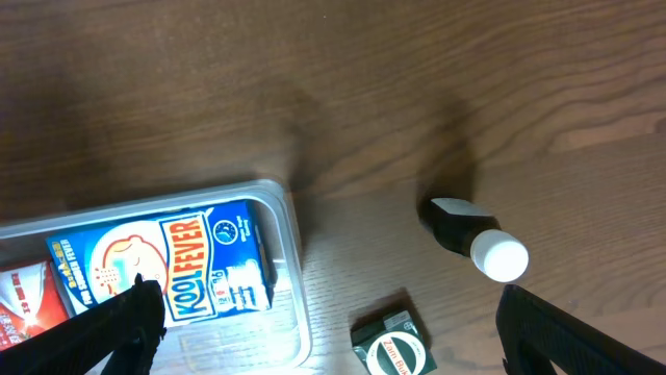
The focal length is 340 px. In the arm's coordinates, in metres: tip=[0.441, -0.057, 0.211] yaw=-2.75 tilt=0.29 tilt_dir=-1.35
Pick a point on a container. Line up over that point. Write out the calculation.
Container: at (257, 342)
Going straight down, the gripper lands at: (319, 189)
Gap right in the image ≈ -0.062 m
Gap up in the image ≈ -0.157 m
Image right, in the arm's axes = (cos(yaw), sin(yaw)) = (cos(-2.75), sin(-2.75)) = (-0.924, -0.382)
Image up, in the arm's axes = (-sin(yaw), cos(yaw)) = (0.382, -0.924)
Move = gap right * image right + gap up * image up = -0.062 * (-0.924, -0.382) + (-0.157) * (0.382, -0.924) = (-0.003, 0.169) m
Target = tip + move = (0.441, -0.057) + (-0.003, 0.169) = (0.438, 0.112) m
Distance to move = sqrt((-0.003)^2 + 0.169^2) = 0.169 m
Lined up before the move (within 0.02 m)? 0.169 >= 0.02, so no
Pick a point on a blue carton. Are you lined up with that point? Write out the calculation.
Blue carton: at (190, 248)
Going straight down, the gripper lands at: (319, 189)
Gap right in the image ≈ -0.110 m
Gap up in the image ≈ -0.047 m
Image right, in the arm's axes = (cos(yaw), sin(yaw)) = (cos(-2.75), sin(-2.75)) = (-0.924, -0.382)
Image up, in the arm's axes = (-sin(yaw), cos(yaw)) = (0.382, -0.924)
Move = gap right * image right + gap up * image up = -0.110 * (-0.924, -0.382) + (-0.047) * (0.382, -0.924) = (0.084, 0.085) m
Target = tip + move = (0.441, -0.057) + (0.084, 0.085) = (0.525, 0.028) m
Distance to move = sqrt(0.084^2 + 0.085^2) = 0.120 m
Lined up (within 0.02 m)? 0.120 >= 0.02, so no
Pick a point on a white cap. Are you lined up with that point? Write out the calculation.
White cap: at (497, 253)
Going straight down, the gripper lands at: (319, 189)
Gap right in the image ≈ 0.111 m
Gap up in the image ≈ -0.023 m
Image right, in the arm's axes = (cos(yaw), sin(yaw)) = (cos(-2.75), sin(-2.75)) = (-0.924, -0.382)
Image up, in the arm's axes = (-sin(yaw), cos(yaw)) = (0.382, -0.924)
Move = gap right * image right + gap up * image up = 0.111 * (-0.924, -0.382) + (-0.023) * (0.382, -0.924) = (-0.111, -0.021) m
Target = tip + move = (0.441, -0.057) + (-0.111, -0.021) = (0.330, -0.078) m
Distance to move = sqrt((-0.111)^2 + (-0.021)^2) = 0.113 m
Lined up (within 0.02 m)? 0.113 >= 0.02, so no
